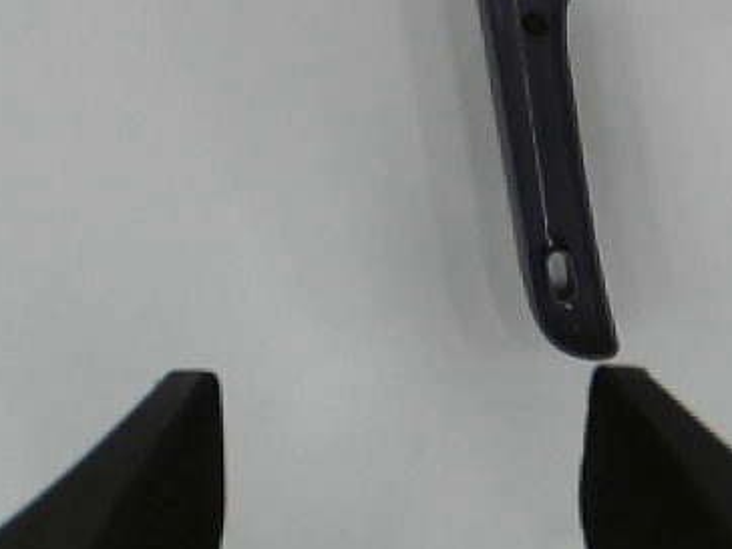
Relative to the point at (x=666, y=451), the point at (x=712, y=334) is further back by 12in.
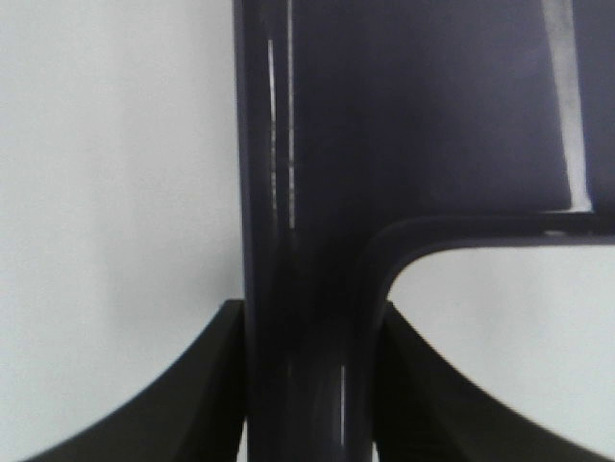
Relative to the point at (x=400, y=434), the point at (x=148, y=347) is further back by 4in.
